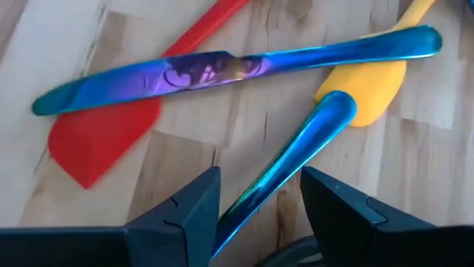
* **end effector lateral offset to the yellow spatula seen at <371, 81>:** Right by 2.6 inches.
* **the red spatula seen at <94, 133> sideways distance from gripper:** Left by 3.4 inches.
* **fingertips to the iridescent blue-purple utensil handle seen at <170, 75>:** 2.8 inches.
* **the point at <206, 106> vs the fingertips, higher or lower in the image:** Higher.
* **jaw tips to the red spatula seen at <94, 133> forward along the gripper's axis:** 0.7 inches.
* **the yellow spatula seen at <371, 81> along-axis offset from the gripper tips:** 1.9 inches.
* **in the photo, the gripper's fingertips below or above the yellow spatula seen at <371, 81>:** Below.
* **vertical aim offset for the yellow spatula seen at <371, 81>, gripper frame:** Up by 1.4 inches.
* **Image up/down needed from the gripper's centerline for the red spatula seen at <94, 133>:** Up.
